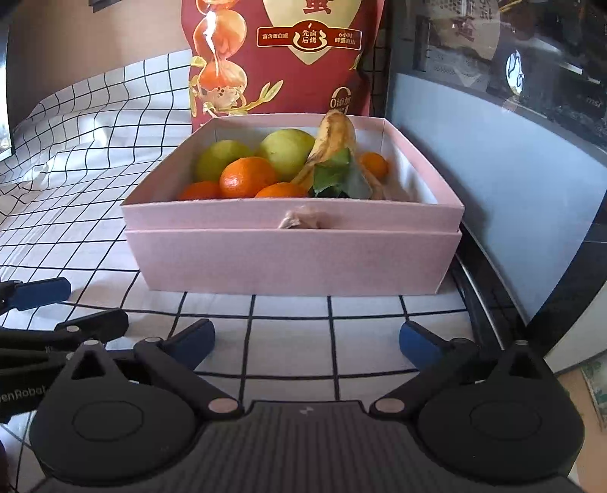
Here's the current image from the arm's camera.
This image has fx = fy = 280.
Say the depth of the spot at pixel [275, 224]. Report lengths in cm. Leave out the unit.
14.1

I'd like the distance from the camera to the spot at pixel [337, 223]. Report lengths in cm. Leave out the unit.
14.2

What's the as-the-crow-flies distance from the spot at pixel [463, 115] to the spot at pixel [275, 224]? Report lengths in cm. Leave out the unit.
15.4

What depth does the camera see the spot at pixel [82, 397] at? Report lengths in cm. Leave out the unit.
4.5

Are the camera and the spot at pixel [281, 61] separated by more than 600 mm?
no

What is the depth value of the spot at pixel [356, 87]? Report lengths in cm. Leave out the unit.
28.4

